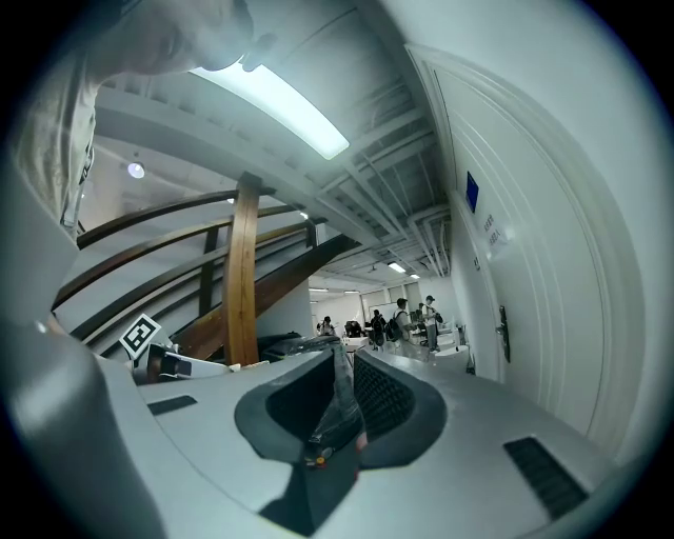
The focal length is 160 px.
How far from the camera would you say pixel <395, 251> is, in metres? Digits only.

3.423

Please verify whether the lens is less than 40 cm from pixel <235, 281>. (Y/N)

N.

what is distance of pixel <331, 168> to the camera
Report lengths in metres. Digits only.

1.362

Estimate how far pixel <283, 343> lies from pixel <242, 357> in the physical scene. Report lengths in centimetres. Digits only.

71.2

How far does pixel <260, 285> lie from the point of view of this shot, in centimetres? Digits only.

104.1

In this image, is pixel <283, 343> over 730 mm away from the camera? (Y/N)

Y.

